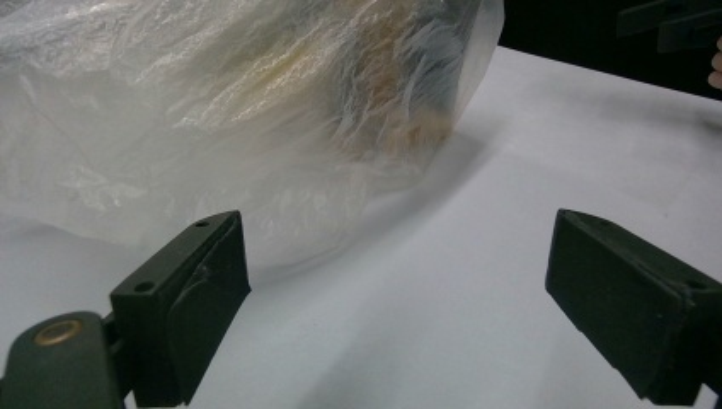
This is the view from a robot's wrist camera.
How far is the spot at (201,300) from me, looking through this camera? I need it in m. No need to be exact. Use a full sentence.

Along the camera's viewing axis, the spot at (201,300) is 0.07 meters out.

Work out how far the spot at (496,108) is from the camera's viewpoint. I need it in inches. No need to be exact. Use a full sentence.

The camera sees the spot at (496,108) at a depth of 15 inches.

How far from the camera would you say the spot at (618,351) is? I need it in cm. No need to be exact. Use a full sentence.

From the viewpoint of this photo, the spot at (618,351) is 7 centimeters away.

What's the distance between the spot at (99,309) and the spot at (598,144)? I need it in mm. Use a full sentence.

The direct distance between the spot at (99,309) and the spot at (598,144) works out to 380 millimeters.

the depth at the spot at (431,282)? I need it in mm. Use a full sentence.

The distance from the camera to the spot at (431,282) is 192 millimeters.

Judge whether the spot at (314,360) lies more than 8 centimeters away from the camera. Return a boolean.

True

